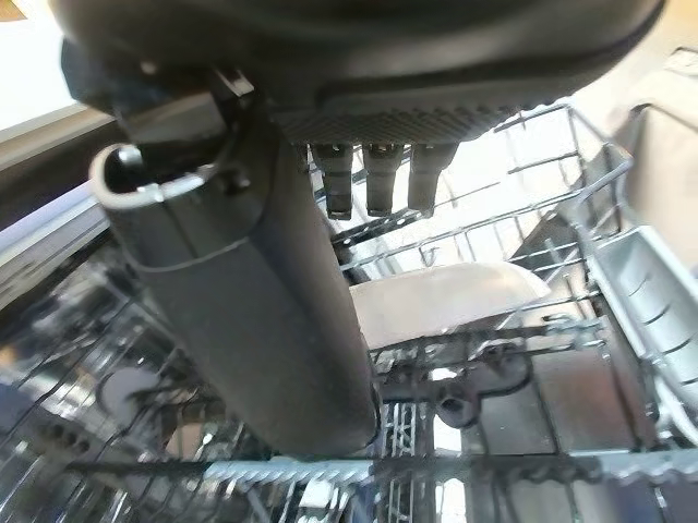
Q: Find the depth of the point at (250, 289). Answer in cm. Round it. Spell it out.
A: Six centimetres
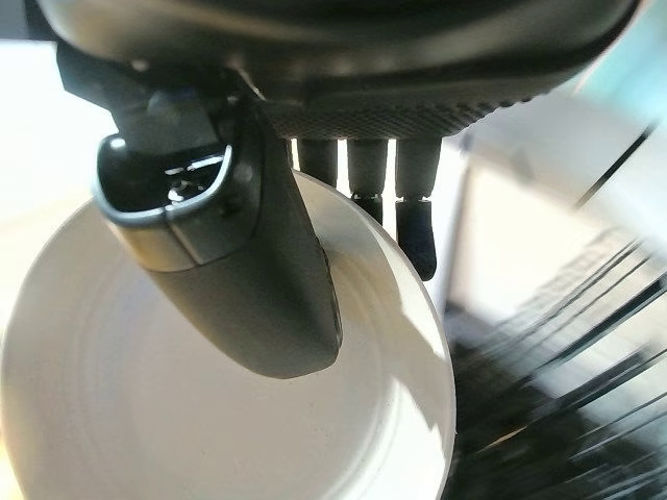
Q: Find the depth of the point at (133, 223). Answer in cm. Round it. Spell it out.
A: Five centimetres
